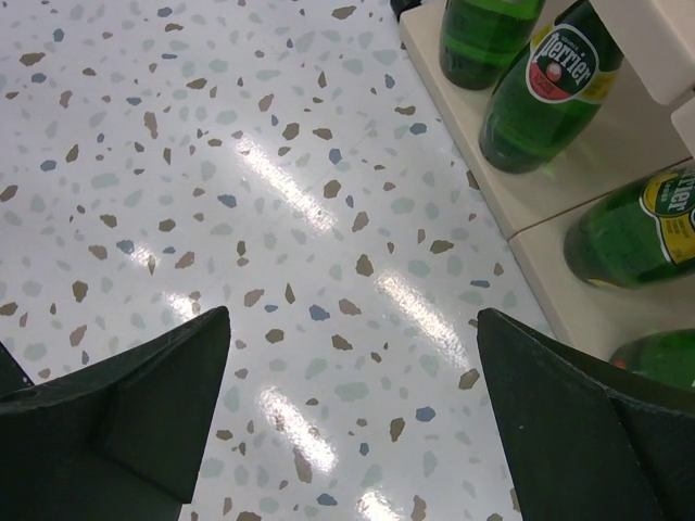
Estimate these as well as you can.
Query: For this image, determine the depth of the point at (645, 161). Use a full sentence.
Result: The point at (645, 161) lies at roughly 35.3 centimeters from the camera.
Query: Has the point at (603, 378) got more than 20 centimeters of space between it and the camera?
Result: Nope
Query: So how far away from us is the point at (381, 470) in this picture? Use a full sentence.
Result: The point at (381, 470) appears at a camera distance of 34.1 centimeters.
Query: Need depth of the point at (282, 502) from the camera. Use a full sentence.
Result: The point at (282, 502) sits 34.1 centimeters from the camera.
